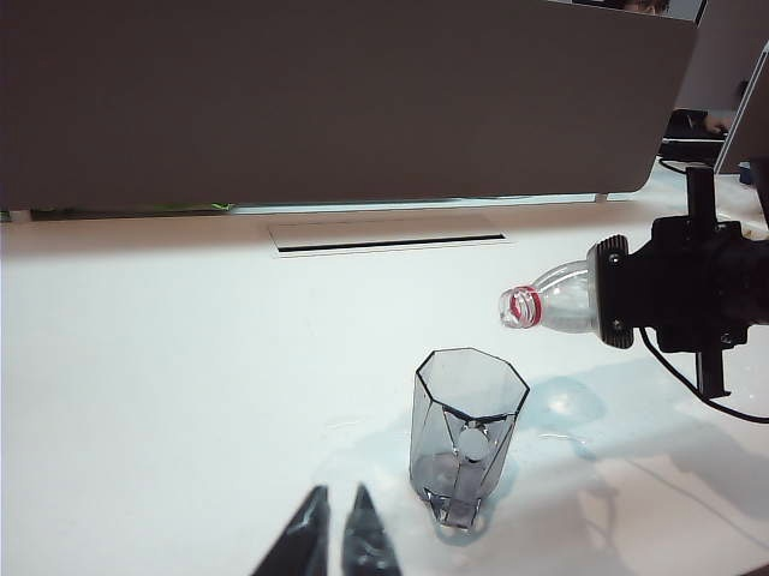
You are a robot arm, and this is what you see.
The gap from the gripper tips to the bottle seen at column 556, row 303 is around 0.34 metres.
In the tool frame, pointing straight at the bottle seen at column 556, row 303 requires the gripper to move down.
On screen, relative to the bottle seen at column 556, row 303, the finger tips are lower.
